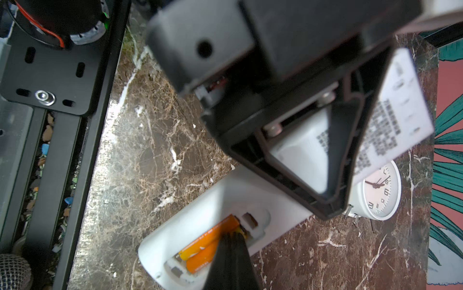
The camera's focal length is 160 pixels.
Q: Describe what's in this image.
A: A black gripper is over a long white remote-like object with an orange battery-like piece in it, on a brown marbled surface with a small white clock nearby.
Q: what is distance of the remote at (195, 220) to the camera
A: 94mm
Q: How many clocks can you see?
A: One
Q: Sideways distance, fingertips to the remote at (195, 220)?
A: 18mm to the left
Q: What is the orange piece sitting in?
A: The white remote-like object
